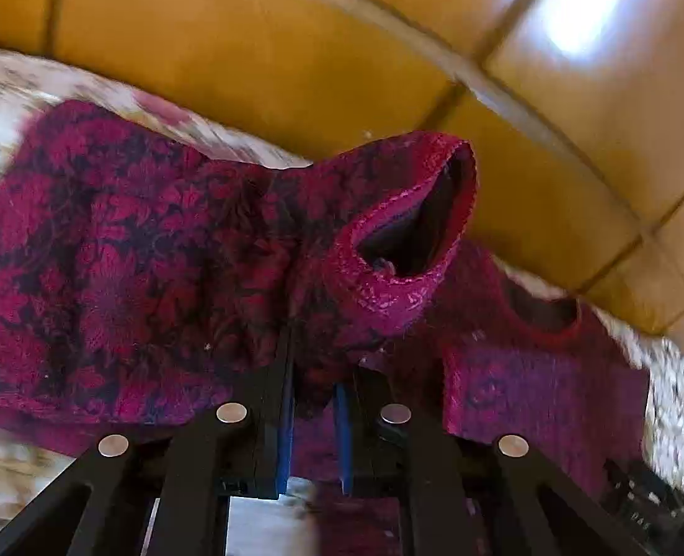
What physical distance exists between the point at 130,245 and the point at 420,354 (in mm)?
163

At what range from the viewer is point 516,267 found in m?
0.506

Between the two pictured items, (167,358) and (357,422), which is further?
(167,358)

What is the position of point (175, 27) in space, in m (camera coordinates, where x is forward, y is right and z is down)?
(0.267, -0.148, -0.225)

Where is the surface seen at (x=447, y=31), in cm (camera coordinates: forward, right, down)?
(28.1, 9.9, -21.6)

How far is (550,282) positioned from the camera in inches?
21.10

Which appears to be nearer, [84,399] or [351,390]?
[351,390]

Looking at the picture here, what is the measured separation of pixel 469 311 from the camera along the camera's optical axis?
27.5 cm

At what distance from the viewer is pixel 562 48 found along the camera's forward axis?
0.279 m

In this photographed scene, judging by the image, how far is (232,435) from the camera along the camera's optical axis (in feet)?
0.233

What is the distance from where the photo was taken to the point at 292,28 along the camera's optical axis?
0.279m

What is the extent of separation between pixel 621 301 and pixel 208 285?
73.0 centimetres

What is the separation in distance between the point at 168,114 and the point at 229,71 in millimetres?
78

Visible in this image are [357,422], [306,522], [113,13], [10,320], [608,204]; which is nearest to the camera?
[357,422]

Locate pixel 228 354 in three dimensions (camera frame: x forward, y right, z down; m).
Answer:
(0.154, -0.047, 0.032)

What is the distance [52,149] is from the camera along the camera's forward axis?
0.154 meters

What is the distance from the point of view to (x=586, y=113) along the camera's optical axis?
328mm

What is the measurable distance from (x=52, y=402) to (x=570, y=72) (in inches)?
18.42

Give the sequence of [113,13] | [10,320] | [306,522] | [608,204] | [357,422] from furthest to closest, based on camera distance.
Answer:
[608,204], [113,13], [306,522], [10,320], [357,422]

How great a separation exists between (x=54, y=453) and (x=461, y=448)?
0.467 ft

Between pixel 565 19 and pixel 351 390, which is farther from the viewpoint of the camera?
pixel 565 19

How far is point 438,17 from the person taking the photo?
271 mm

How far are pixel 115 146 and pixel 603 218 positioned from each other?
557 millimetres
